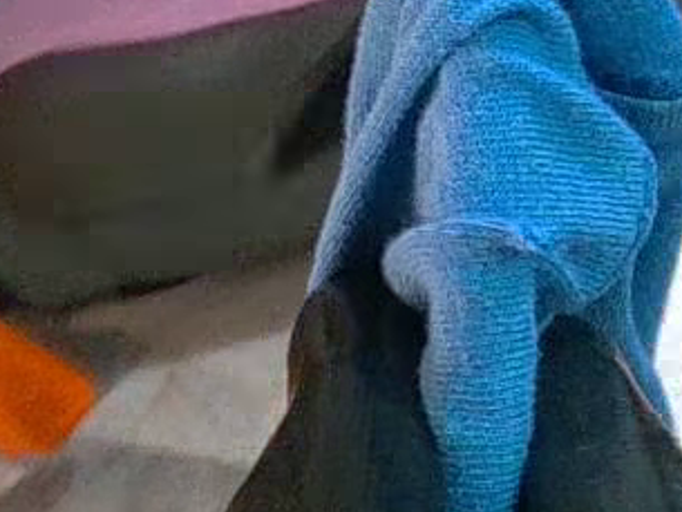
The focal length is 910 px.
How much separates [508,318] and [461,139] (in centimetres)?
1.6

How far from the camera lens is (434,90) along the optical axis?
0.266ft

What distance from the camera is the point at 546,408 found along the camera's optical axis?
6.8 centimetres

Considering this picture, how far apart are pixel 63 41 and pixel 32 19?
82 mm

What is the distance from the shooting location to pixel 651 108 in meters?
0.090

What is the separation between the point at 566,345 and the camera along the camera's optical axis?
0.075 meters

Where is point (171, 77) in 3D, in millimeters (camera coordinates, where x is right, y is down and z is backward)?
(-173, -183, -941)

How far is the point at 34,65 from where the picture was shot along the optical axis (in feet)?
3.042

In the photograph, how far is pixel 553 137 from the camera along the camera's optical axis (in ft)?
0.246

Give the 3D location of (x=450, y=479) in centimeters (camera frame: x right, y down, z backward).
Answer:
(0.8, 1.6, -6.4)

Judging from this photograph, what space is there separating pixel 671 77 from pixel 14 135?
981 millimetres

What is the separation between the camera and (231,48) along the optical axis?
920 millimetres

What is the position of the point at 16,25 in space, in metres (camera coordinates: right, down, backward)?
(-0.341, -0.243, -0.975)

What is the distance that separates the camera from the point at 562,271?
7.2 centimetres

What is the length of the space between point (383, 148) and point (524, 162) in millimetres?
17

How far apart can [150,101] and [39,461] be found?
50.9cm

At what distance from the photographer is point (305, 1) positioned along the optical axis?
2.908 ft
